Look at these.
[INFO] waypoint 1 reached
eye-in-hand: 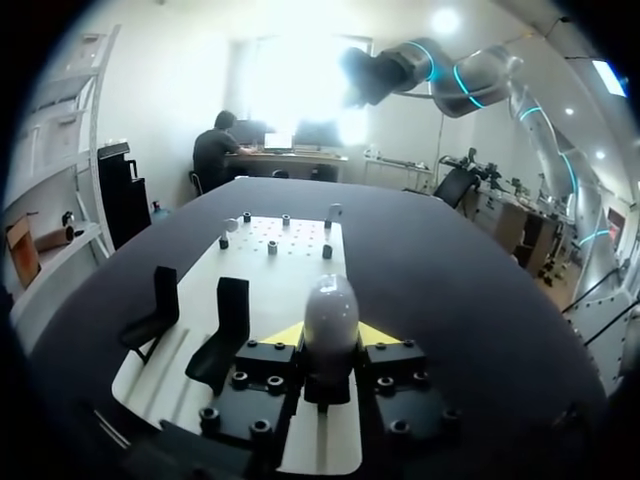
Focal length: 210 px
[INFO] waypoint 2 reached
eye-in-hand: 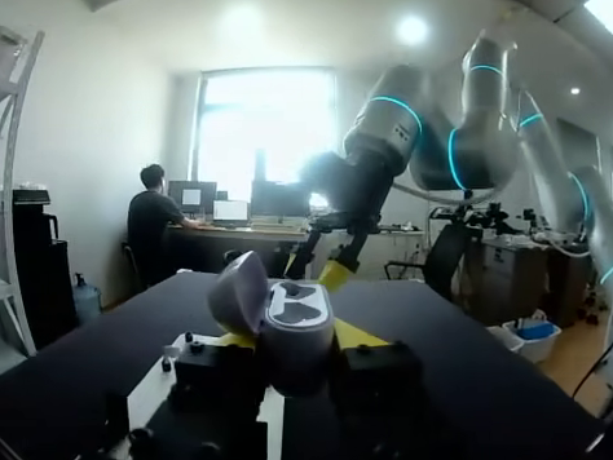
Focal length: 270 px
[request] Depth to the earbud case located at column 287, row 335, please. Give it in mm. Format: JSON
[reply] {"value_mm": 86}
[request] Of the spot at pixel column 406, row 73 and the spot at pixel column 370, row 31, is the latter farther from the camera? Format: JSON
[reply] {"value": true}
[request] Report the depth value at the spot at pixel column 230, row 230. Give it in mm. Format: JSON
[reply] {"value_mm": 2080}
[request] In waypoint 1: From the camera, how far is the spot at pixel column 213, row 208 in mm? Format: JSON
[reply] {"value_mm": 359}
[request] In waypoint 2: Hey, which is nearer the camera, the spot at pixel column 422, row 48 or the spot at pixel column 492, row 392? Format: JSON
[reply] {"value": "spot at pixel column 492, row 392"}
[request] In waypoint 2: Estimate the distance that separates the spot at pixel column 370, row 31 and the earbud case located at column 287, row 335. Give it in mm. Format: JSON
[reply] {"value_mm": 2592}
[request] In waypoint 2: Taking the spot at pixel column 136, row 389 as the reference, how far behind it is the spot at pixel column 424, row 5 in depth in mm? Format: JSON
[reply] {"value_mm": 1207}
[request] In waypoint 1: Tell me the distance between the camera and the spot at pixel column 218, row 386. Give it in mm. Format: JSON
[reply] {"value_mm": 78}
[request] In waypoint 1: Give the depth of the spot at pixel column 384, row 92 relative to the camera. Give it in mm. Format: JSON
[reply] {"value_mm": 260}
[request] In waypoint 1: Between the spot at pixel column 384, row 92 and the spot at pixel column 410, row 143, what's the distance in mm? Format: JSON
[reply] {"value_mm": 2421}
